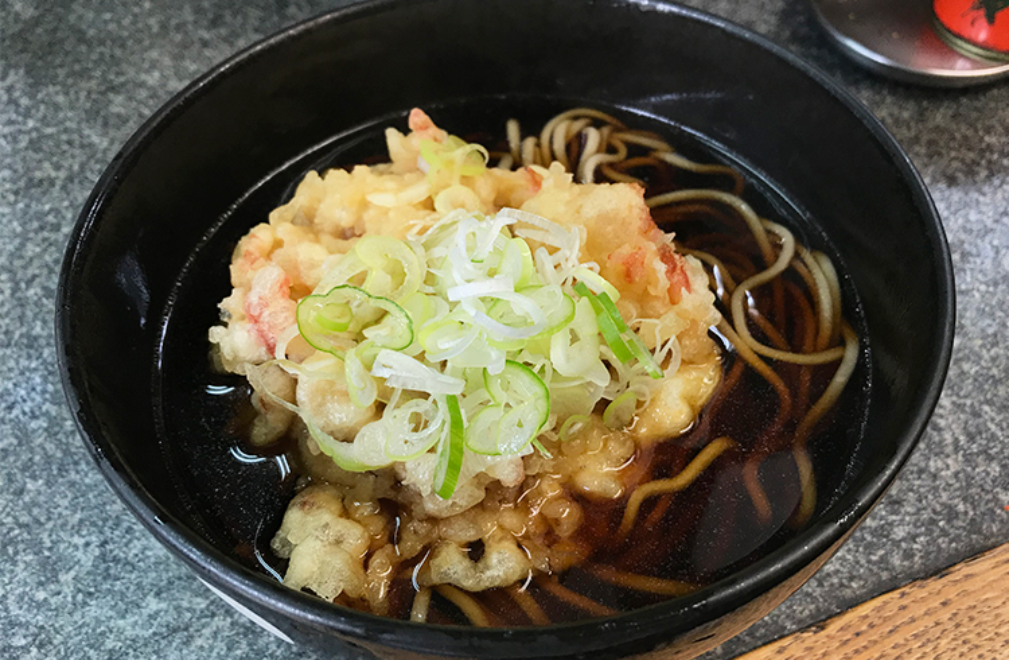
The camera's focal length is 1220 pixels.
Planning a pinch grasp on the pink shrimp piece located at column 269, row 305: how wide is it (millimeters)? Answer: 10
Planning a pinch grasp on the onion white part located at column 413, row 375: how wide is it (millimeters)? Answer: 6
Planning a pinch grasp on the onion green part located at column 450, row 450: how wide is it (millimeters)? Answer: 5
